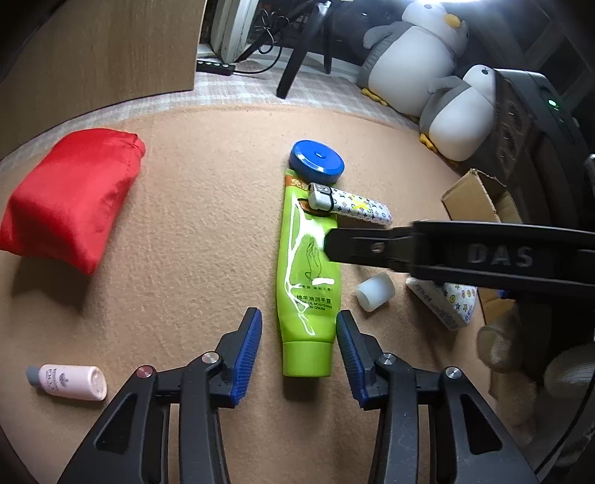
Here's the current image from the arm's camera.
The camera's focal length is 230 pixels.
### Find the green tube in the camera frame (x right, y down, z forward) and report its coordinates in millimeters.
(6, 17, 137)

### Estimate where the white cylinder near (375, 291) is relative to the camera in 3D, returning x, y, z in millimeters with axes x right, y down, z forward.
(54, 27, 154)

